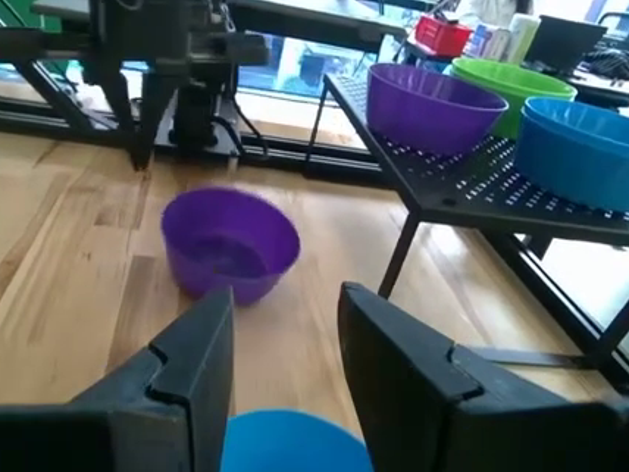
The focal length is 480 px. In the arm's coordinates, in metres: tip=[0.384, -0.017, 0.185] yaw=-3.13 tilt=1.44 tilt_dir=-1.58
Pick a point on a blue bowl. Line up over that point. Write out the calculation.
Blue bowl: pixel (594, 175)
Spot straight below the gripper: below the picture
Error right in the picture ~ 0.242 m
Error up in the picture ~ 0.224 m
Picture right, in the arm's axes = (cos(yaw), sin(yaw)) = (cos(-3.13), sin(-3.13)) = (-1.000, -0.012)
Picture up, in the arm's axes = (-sin(yaw), cos(yaw)) = (0.012, -1.000)
Move = error right * picture right + error up * picture up = 0.242 * (-1.000, -0.012) + 0.224 * (0.012, -1.000) = (-0.239, -0.227) m
Goal = tip + move = (0.384, -0.017) + (-0.239, -0.227) = (0.145, -0.244) m
Length of the move = sqrt((-0.239)**2 + (-0.227)**2) = 0.330 m
Lined up before the move (within 0.02 m)? 0.330 >= 0.02, so no
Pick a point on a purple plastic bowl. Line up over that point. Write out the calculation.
Purple plastic bowl: pixel (231, 236)
Spot straight below the gripper: below the picture
Error right in the picture ~ 0.000 m
Error up in the picture ~ 0.310 m
Picture right, in the arm's axes = (cos(yaw), sin(yaw)) = (cos(-3.13), sin(-3.13)) = (-1.000, -0.012)
Picture up, in the arm's axes = (-sin(yaw), cos(yaw)) = (0.012, -1.000)
Move = error right * picture right + error up * picture up = 0.000 * (-1.000, -0.012) + 0.310 * (0.012, -1.000) = (0.004, -0.310) m
Goal = tip + move = (0.384, -0.017) + (0.004, -0.310) = (0.388, -0.327) m
Length of the move = sqrt(0.004**2 + (-0.310)**2) = 0.310 m
Lined up before the move (within 0.02 m)? 0.310 >= 0.02, so no
